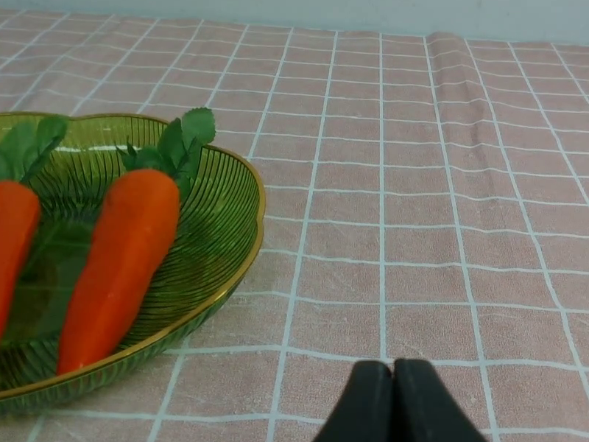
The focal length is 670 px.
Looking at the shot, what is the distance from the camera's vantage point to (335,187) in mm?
445

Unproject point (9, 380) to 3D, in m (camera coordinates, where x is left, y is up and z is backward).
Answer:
(0.123, -0.069, -0.306)

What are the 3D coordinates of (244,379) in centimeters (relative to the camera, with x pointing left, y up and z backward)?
(2.2, -7.2, -30.7)

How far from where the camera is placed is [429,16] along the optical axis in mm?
687

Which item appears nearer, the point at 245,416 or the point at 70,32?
the point at 245,416

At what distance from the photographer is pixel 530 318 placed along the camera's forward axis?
33.4 cm

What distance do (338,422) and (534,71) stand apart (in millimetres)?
590

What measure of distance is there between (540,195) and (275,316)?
0.206 meters

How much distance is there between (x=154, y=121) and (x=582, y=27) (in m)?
0.483

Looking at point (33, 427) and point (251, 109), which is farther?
point (251, 109)

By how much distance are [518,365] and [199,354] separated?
0.152 metres

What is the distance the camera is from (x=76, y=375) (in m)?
0.255

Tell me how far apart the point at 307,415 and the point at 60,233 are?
0.192m

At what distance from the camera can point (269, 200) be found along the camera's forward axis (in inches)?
17.05

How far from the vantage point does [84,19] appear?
2.335ft

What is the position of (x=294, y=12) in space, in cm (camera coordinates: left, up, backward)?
(0.0, 21.5, -69.9)

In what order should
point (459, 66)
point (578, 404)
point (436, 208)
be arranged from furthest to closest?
point (459, 66)
point (436, 208)
point (578, 404)

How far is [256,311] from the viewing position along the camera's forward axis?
344mm

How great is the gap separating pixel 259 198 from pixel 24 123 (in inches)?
6.18

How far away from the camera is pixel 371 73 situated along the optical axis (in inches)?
23.74

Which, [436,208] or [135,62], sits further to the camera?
[135,62]

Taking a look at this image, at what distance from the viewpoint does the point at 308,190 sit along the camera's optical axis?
0.441 meters

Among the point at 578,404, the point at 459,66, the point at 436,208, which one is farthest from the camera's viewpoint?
the point at 459,66
